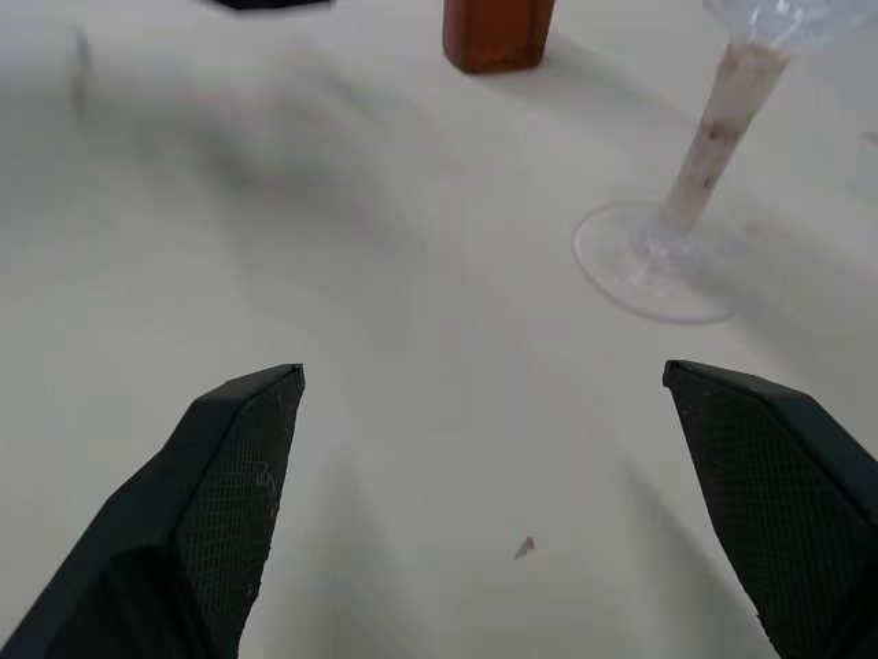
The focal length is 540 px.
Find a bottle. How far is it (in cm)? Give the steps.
Position in the image: (489, 35)
Endpoints: (443, 36), (546, 36)
Span in the image = 546 - 443 = 103 px
Actual span ≈ 6.0 cm
Depth = focal length × actual span / span in the image = 540 × 6.0 / 103 = 31.5 cm
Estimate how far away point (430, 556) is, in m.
0.13
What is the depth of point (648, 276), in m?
0.20
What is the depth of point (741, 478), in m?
0.08
